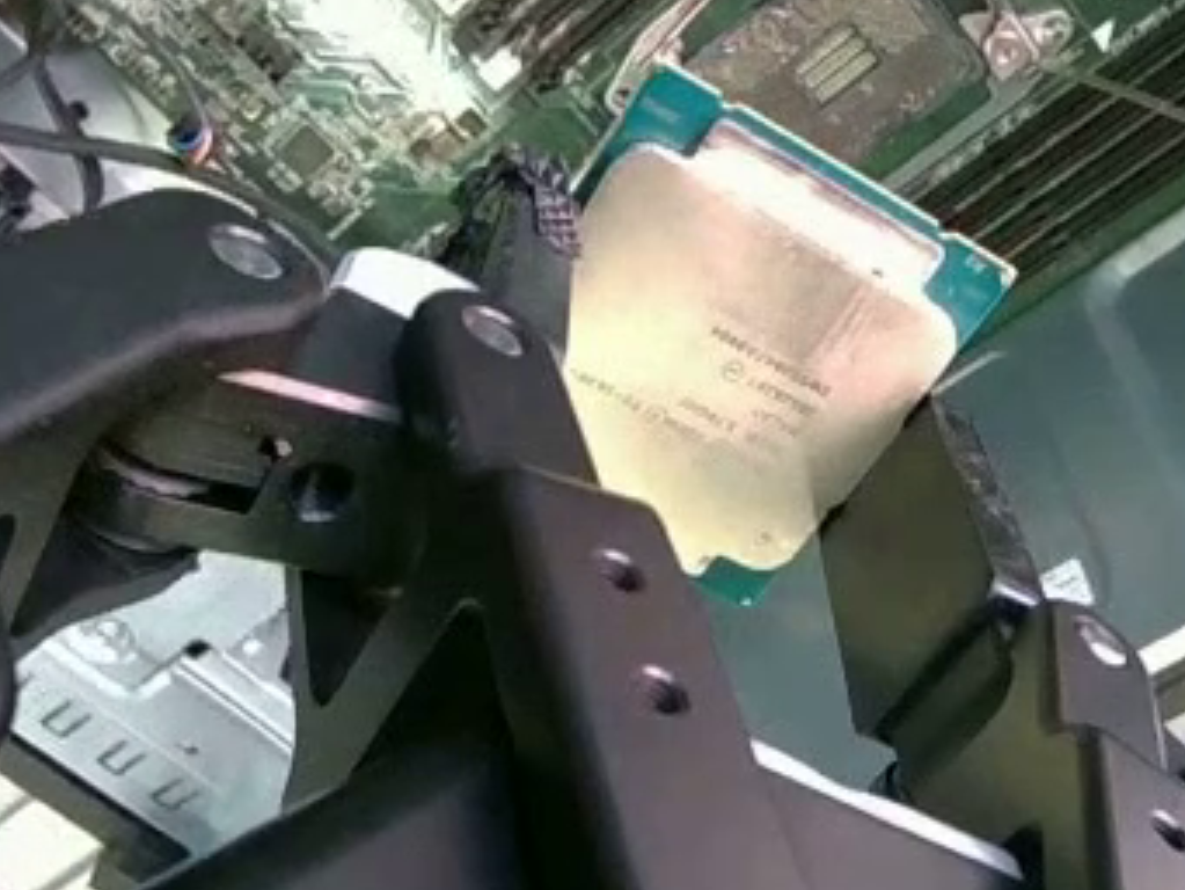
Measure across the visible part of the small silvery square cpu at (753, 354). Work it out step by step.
True span ≈ 4.2 cm
Edge pixels: (581, 243), (887, 441)
Span in pixels = √((887 - 581)² + (441 - 243)²) = 364 px
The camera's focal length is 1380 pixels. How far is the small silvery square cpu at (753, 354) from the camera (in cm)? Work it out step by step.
Depth = focal length · true span / span in pixels = 1380 · 4.2 / 364 = 15.9 cm
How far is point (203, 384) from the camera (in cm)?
10.0
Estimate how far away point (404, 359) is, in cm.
11.2
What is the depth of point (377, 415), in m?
0.106
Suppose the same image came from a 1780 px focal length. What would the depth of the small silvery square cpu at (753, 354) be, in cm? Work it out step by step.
Depth = focal length · true span / span in pixels = 1780 · 4.2 / 364 = 20.5 cm
